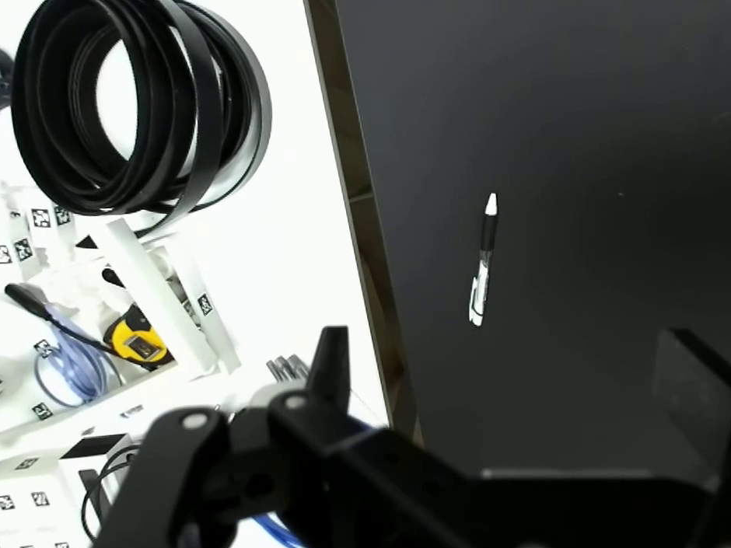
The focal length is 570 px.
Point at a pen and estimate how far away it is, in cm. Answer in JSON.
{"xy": [480, 282], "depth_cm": 55.1}
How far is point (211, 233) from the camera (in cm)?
59.7
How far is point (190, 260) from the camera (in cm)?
60.1
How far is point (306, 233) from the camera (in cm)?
58.5
